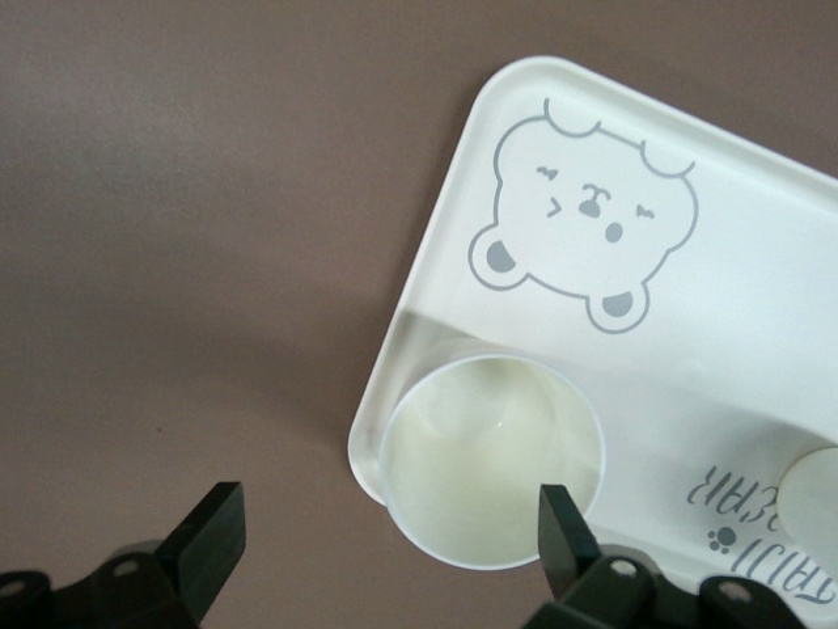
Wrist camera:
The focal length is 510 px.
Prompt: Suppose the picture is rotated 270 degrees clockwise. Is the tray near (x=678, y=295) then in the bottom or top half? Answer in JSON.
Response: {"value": "top"}

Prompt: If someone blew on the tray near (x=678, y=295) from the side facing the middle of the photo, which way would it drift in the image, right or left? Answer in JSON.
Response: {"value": "right"}

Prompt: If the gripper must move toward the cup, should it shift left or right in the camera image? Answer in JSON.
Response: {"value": "right"}

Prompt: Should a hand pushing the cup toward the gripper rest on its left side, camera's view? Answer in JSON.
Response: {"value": "no"}

